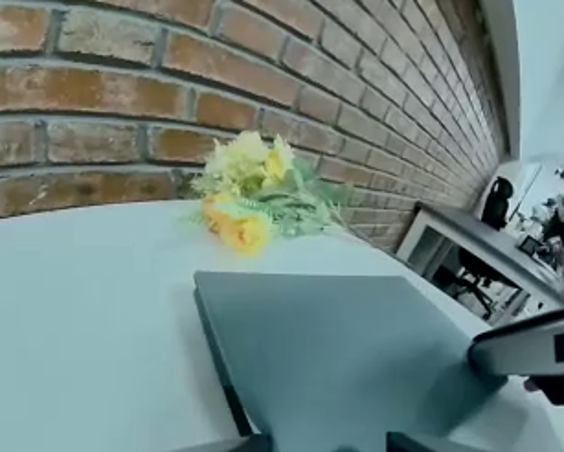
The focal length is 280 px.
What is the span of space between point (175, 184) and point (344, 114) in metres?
0.38

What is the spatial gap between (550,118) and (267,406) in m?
3.22

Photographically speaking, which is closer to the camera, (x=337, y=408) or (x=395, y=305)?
(x=337, y=408)

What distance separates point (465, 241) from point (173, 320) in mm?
1201

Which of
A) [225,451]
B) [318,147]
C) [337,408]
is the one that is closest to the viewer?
[225,451]

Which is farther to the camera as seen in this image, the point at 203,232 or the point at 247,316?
the point at 203,232

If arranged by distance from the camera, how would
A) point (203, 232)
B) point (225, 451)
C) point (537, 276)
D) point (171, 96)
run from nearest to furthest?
point (225, 451) → point (203, 232) → point (171, 96) → point (537, 276)

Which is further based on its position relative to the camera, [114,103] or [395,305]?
[114,103]

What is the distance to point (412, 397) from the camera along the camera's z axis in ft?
0.36

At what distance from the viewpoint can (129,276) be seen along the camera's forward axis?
17.8 centimetres

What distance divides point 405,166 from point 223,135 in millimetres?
691

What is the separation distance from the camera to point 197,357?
0.436 feet

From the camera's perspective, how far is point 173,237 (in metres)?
0.24

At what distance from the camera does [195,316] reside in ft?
0.52

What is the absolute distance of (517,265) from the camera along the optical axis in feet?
2.83

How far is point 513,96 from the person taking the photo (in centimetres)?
108.1

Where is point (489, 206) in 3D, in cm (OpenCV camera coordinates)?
(181.7, -26.6, 211.0)

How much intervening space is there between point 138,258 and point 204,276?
0.251 feet

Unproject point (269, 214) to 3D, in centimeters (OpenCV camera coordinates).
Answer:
(-1.3, -1.2, 27.6)

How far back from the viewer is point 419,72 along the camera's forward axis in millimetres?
692

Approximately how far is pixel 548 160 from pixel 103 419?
3666 mm

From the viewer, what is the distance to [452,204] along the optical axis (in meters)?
1.67

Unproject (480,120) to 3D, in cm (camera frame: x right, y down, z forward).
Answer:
(97.0, -59.8, 122.0)
